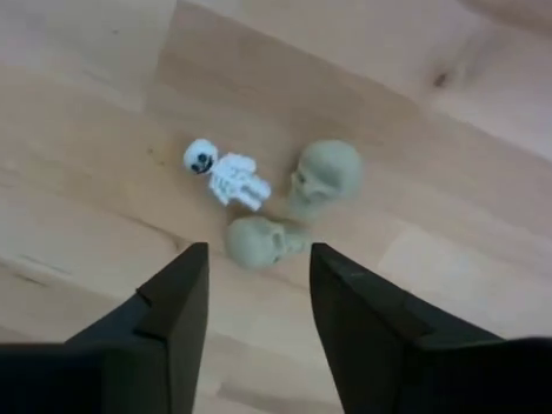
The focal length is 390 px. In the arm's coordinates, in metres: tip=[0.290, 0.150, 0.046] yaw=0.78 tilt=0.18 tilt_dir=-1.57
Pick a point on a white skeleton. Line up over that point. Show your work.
White skeleton: pixel (227, 177)
Going straight down, the gripper lands at: (274, 188)
Gap right in the picture ≈ -0.017 m
Gap up in the picture ≈ 0.008 m
Picture right, in the arm's axes = (cos(yaw), sin(yaw)) = (cos(0.78), sin(0.78)) = (0.711, 0.703)
Picture up, in the arm's axes = (-sin(yaw), cos(yaw)) = (-0.703, 0.711)
Move = gap right * picture right + gap up * picture up = -0.017 * (0.711, 0.703) + 0.008 * (-0.703, 0.711) = (-0.018, -0.006) m
Target = tip + move = (0.290, 0.150) + (-0.018, -0.006) = (0.272, 0.144) m
Distance to move = sqrt((-0.018)^2 + (-0.006)^2) = 0.019 m
Lined up already (within 0.02 m)? 0.019 < 0.02, so yes
